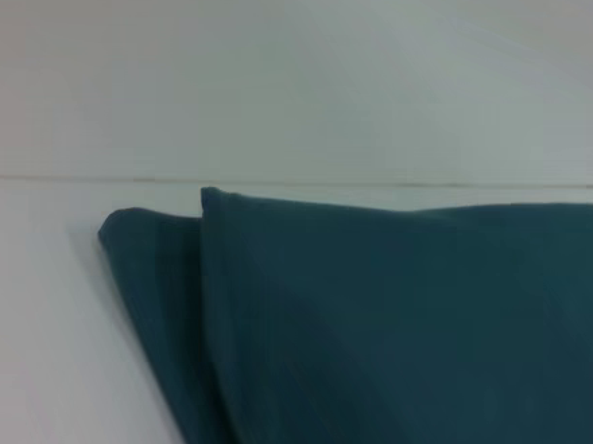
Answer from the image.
The camera sees the spot at 507,337 at a depth of 0.337 m.
As the crow flies, the spot at 97,47 to the spot at 139,228 is 0.155 m.
The camera sees the spot at 194,330 at a depth of 0.286 m.
In camera coordinates, the spot at 15,263 has a depth of 0.286 m.
